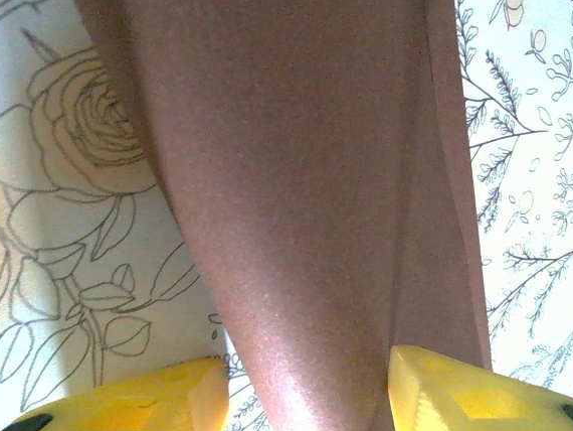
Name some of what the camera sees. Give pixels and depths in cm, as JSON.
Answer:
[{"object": "bulging paper", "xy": [304, 163], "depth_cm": 8.8}]

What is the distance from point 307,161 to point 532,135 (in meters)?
0.096

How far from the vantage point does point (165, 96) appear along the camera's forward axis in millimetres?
73

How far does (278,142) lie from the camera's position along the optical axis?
0.275 ft

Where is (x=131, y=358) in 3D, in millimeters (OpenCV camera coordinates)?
(-32, 30, 81)

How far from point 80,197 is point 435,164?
0.091m

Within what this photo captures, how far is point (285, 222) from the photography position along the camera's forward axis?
8.8 centimetres

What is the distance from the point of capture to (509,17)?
0.118 metres

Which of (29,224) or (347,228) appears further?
(347,228)

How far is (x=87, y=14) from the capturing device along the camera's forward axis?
0.066 m

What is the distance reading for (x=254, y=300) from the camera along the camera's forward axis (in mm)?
89

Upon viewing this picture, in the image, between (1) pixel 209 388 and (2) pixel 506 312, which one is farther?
(2) pixel 506 312

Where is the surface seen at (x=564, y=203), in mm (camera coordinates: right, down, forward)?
(114, -5, 156)

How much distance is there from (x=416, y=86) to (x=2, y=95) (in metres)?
0.090

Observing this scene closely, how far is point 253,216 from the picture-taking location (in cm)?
8.5

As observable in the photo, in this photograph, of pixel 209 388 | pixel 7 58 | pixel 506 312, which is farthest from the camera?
pixel 506 312

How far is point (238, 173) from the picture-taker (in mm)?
81

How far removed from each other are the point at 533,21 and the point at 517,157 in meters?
0.043
